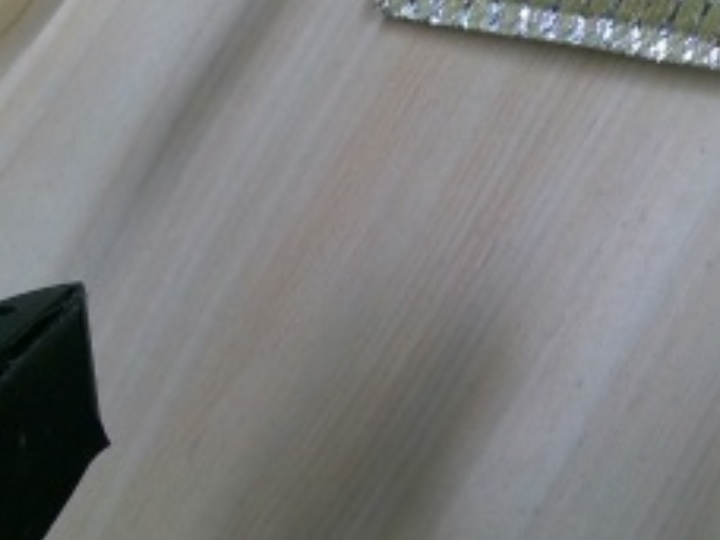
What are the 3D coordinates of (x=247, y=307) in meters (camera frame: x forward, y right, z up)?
(0.154, -0.025, -0.009)

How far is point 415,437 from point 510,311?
0.036 meters

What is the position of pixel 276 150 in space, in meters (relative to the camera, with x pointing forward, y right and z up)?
(0.156, -0.019, 0.027)

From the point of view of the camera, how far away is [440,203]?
0.157 m

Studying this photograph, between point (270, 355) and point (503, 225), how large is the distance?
0.061m

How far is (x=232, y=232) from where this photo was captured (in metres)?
0.155

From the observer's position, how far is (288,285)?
0.154 meters

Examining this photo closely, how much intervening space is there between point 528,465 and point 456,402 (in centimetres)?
2.2

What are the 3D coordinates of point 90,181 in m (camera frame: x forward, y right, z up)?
(0.155, -0.061, 0.020)

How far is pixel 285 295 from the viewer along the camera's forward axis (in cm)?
15.4

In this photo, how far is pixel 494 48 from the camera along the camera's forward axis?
0.160 meters

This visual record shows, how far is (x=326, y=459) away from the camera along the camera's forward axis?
5.99 inches

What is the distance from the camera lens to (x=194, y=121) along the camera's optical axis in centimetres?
15.7

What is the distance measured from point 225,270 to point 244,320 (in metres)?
0.012

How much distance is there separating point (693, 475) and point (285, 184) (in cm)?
11.3

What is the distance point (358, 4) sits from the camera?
0.524 ft

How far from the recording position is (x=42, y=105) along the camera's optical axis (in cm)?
15.6

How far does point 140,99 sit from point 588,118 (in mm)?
104
